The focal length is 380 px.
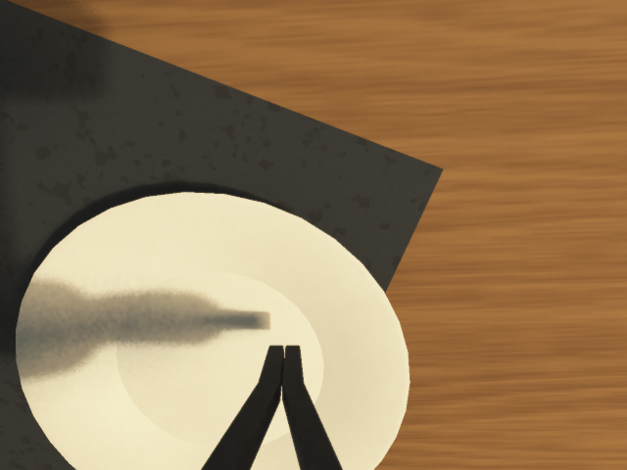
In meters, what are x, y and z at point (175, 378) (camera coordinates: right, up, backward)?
(-0.075, -0.078, -0.207)

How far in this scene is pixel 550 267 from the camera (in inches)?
7.38

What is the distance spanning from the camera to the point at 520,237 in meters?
0.183

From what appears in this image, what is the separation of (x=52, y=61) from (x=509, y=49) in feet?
0.640

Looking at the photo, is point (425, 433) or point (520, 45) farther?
point (425, 433)

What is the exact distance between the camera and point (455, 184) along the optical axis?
177 mm

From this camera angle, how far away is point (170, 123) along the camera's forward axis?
17.1 cm

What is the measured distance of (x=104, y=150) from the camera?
176mm

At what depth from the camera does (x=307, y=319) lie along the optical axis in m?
0.194

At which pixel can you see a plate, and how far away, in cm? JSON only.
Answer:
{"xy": [197, 334], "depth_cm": 19.8}

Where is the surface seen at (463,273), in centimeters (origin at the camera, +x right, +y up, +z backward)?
(7.5, -1.9, -18.9)

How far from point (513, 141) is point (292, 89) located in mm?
101

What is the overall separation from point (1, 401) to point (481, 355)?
0.891 feet

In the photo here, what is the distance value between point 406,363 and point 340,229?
7.2 centimetres

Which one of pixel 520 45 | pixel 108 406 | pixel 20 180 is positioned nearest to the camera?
pixel 520 45

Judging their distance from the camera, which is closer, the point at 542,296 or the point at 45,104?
the point at 45,104

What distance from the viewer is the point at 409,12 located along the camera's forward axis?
0.156 meters

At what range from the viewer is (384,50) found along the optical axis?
0.528 ft
